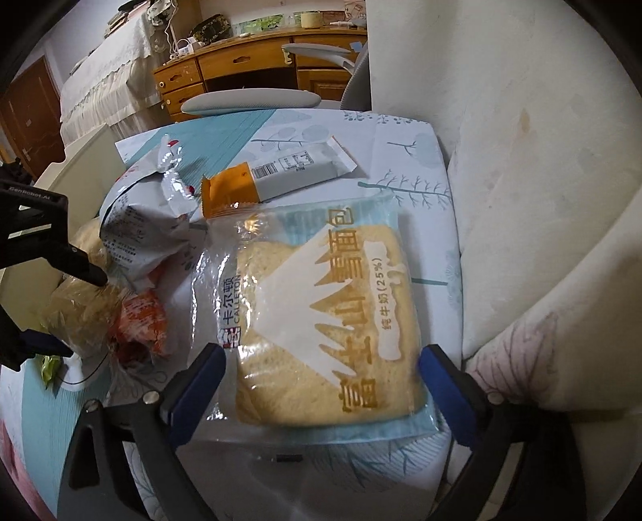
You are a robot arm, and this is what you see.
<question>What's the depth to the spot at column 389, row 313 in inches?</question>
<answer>4.5 inches</answer>
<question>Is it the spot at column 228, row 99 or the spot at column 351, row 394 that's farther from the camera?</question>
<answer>the spot at column 228, row 99</answer>
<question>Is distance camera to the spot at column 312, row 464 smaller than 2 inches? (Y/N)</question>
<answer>N</answer>
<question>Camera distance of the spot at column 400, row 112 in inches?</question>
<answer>10.5 inches</answer>
